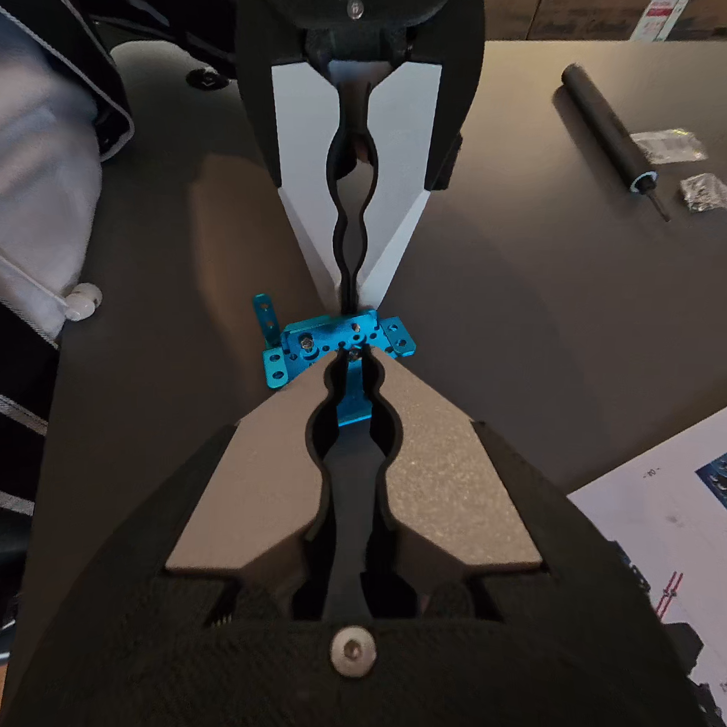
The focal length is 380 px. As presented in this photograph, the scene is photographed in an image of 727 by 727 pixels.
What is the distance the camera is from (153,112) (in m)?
0.29

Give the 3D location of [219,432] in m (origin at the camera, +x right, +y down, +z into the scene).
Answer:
(-0.036, 0.017, 0.092)

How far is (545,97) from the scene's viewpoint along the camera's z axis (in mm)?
347

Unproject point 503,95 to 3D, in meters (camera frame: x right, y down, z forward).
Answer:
(0.118, -0.227, 0.344)

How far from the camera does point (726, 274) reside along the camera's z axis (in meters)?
0.25

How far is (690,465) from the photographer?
0.17 metres

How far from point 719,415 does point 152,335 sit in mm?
282

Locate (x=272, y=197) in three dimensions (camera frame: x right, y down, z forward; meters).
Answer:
(-0.059, -0.104, 0.249)

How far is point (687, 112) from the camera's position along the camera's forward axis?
1.163 feet

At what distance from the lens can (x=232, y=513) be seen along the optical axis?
7.1 centimetres

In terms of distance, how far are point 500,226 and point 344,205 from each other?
10.1 centimetres

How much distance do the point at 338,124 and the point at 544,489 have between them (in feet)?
0.47

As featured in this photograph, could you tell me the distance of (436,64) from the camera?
143 mm

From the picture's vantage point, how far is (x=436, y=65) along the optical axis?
0.14 metres

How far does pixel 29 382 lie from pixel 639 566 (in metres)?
0.27

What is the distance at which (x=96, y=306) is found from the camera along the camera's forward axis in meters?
0.19

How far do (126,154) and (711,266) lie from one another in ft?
1.26

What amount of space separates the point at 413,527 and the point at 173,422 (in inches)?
5.28
